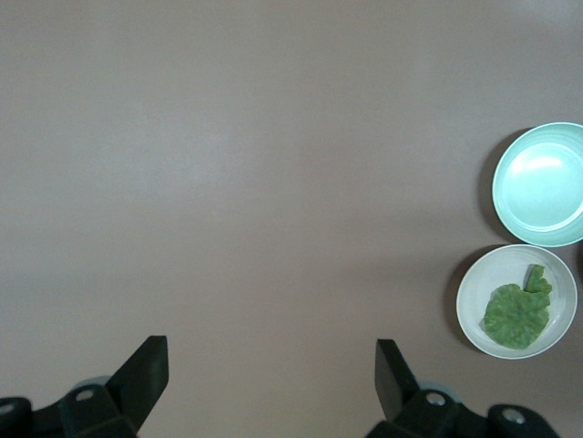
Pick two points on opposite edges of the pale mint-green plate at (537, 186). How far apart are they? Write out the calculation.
Real size ≈ 18.8 cm
Edges: (537, 127), (537, 245)
Size in the image = 245 − 127 = 118 px
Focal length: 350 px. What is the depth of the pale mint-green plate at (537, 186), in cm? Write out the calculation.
Distance from the camera = focal length × real size ÷ size in the image = 350 × 18.8 ÷ 118 = 55.8 cm
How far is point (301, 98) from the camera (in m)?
0.575
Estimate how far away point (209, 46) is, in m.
0.569
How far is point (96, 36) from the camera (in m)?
0.571
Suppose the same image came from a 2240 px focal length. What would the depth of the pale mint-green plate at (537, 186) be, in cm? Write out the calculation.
Distance from the camera = focal length × real size ÷ size in the image = 2240 × 18.8 ÷ 118 = 356.9 cm
